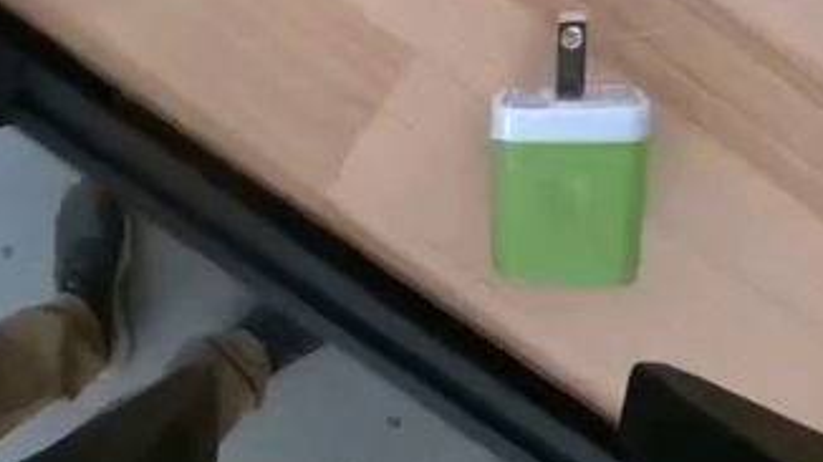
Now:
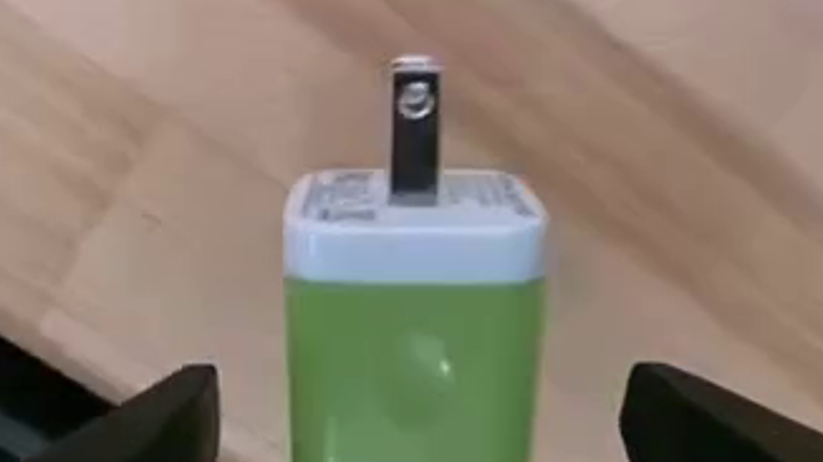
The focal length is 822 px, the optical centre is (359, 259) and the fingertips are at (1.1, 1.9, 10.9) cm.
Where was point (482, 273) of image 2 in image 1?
[611, 136]
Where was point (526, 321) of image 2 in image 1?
[637, 165]
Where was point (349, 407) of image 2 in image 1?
[524, 217]
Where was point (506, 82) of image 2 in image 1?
[629, 29]
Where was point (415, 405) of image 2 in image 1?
[565, 216]
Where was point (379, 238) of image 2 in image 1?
[548, 116]
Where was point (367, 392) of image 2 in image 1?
[535, 208]
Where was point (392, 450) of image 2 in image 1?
[550, 245]
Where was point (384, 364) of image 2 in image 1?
[547, 190]
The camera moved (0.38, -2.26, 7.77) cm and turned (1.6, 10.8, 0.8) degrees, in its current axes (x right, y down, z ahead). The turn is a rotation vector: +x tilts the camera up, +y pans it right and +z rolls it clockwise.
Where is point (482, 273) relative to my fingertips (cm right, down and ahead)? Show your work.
Match in image 1: (611, 136)
Lens distortion: small
With the camera's turn undone = (611, 136) rotated by (-1.6, -10.8, -0.8) degrees = (447, 161)
Parallax in y = 161 - 273 = -112 px
Pixels from centre = 161 - 259 = -98 px
Depth = (focal length × move down - pixels from centre × move ahead) / parallax = (822 × (-2.26) - (-98) × 7.77) / (-112) = (-1857.72 - (-761.46)) / (-112) = -1096.26 / (-112) = 9.8 cm
Right of the camera = (x - centre x) × depth / focal length = (482 - 359) × 9.8 / 822 = 1.5 cm
Down from the camera = (y - centre y) × depth / focal length = (273 - 259) × 9.8 / 822 = 0.2 cm
From the fingertips = (right, down, depth) - fingertips = (1.5, 0.2, 9.8) - (1.1, 1.9, 10.9) = (0.4, -1.7, -1.1) cm
Would the fingertips close on that exact spot? no
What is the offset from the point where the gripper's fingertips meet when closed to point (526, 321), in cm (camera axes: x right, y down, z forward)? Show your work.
Match in image 1: (637, 165)
Lens distortion: small
With the camera's turn undone = (637, 165) rotated by (-1.6, -10.8, -0.8) degrees = (471, 189)
Parallax in y = 189 - 321 = -132 px
Pixels from centre = 189 - 259 = -70 px
Depth = (focal length × move down - pixels from centre × move ahead) / parallax = (822 × (-2.26) - (-70) × 7.77) / (-132) = (-1857.72 - (-543.9)) / (-132) = -1313.82 / (-132) = 10.0 cm
Right of the camera = (x - centre x) × depth / focal length = (526 - 359) × 10.0 / 822 = 2.0 cm
Down from the camera = (y - centre y) × depth / focal length = (321 - 259) × 10.0 / 822 = 0.8 cm
From the fingertips = (right, down, depth) - fingertips = (2.0, 0.8, 10.0) - (1.1, 1.9, 10.9) = (0.9, -1.1, -0.9) cm
Would the fingertips close on that exact spot? maybe
